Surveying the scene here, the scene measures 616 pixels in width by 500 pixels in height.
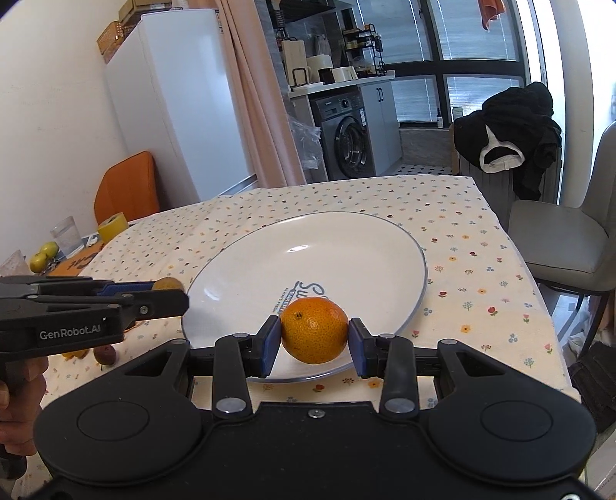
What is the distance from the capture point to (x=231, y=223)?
45.0 cm

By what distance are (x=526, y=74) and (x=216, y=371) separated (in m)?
2.648

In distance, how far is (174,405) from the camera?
51 millimetres

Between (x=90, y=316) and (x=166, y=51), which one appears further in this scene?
(x=166, y=51)

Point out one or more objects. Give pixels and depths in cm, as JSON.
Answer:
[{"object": "orange", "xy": [314, 330], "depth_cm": 13.2}]

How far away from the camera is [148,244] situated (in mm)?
470

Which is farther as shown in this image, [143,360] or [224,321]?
[224,321]

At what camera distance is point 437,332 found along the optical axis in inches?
7.53

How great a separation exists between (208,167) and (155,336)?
0.953 metres

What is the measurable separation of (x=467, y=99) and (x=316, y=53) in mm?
1400

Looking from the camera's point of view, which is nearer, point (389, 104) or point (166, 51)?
point (166, 51)

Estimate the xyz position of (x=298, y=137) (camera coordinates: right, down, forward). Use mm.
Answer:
(-96, -614, 1416)

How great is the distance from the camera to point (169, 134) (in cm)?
91.6

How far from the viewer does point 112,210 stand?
1104 millimetres

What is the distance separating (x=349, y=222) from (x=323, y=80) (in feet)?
6.352

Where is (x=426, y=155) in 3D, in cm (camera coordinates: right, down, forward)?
(102.4, -93.5, 245.9)

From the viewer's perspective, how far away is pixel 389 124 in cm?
226.7

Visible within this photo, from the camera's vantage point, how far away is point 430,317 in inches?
8.07
